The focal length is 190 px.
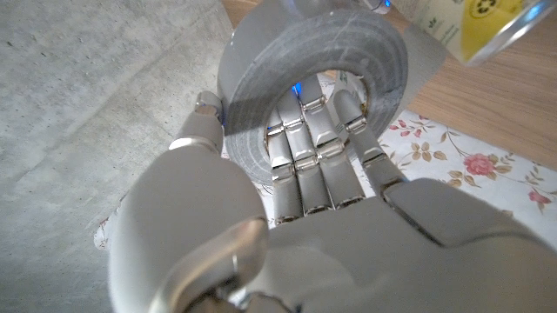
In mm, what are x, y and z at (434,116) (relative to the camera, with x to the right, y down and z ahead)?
(377, -97, 453)

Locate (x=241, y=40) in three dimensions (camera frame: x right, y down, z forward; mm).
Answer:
(-16, -55, 96)

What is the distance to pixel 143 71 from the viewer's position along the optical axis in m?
0.722

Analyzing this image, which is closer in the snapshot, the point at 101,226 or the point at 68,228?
the point at 101,226

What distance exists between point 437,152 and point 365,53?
0.469 meters

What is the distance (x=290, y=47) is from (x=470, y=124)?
521mm

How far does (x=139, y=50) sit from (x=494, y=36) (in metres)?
0.881

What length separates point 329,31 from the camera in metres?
0.086

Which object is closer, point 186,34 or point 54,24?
point 54,24

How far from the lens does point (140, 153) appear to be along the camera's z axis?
2.822 feet

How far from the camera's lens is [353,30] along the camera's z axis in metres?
0.088

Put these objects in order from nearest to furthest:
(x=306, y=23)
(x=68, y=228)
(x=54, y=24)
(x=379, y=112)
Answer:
(x=306, y=23), (x=379, y=112), (x=54, y=24), (x=68, y=228)

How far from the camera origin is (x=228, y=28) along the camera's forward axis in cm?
84.8

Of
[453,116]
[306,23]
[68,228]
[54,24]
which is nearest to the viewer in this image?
[306,23]

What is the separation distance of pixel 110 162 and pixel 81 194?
0.161 meters

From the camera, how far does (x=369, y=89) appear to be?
0.113m

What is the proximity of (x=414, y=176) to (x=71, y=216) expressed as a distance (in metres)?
1.217

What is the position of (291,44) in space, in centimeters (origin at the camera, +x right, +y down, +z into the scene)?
(0.8, -4.8, 8.6)

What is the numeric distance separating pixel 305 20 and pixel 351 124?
0.192 ft

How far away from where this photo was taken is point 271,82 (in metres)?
0.095

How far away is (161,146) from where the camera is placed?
907mm

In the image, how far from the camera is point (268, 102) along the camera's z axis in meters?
0.103
